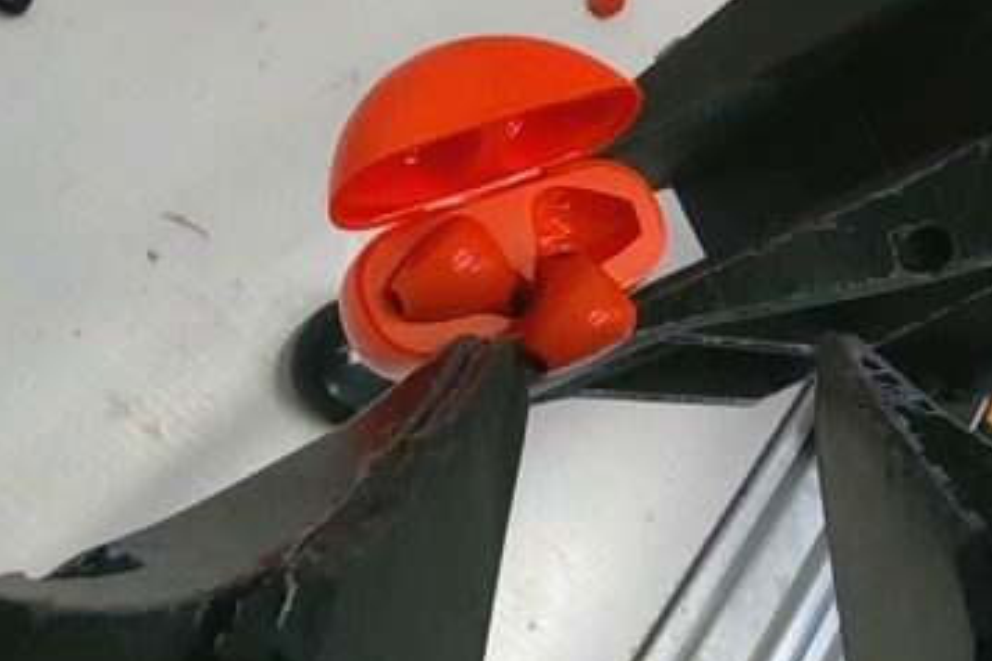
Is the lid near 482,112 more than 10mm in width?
yes

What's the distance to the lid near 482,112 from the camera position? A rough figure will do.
Close to 14cm.

